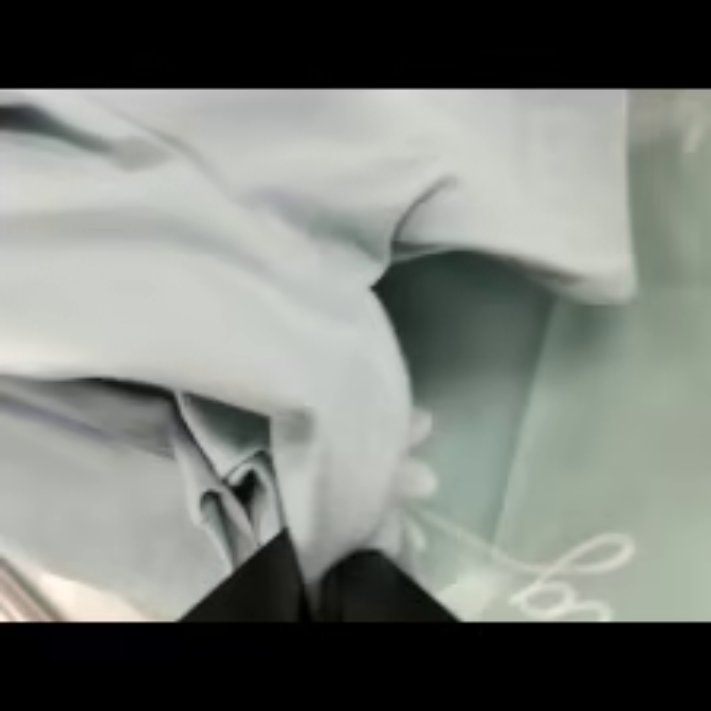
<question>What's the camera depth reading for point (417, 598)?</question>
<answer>14.1 cm</answer>
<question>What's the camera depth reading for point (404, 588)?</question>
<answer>14.6 cm</answer>
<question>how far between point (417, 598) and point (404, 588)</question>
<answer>0.5 cm</answer>
